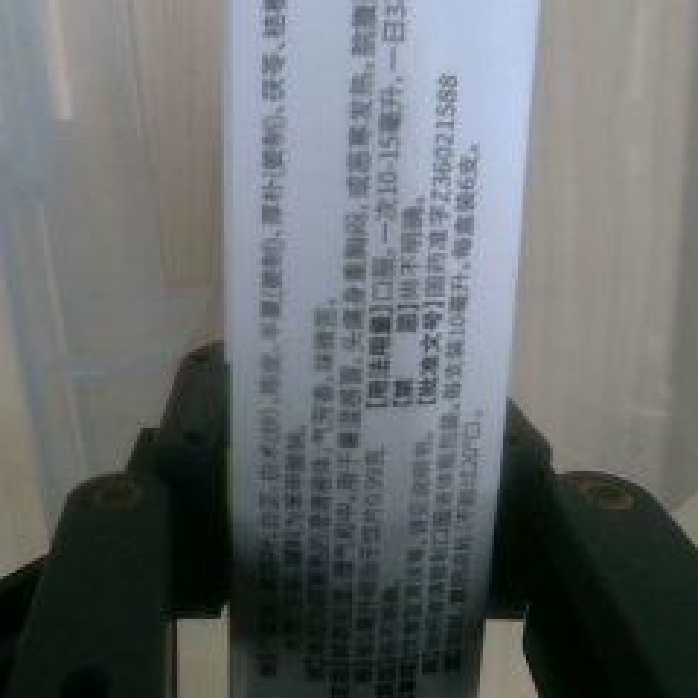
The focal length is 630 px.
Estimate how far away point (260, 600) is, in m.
0.072
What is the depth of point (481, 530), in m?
0.072
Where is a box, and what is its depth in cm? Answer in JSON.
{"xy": [367, 335], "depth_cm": 6.5}
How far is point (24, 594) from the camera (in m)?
0.069
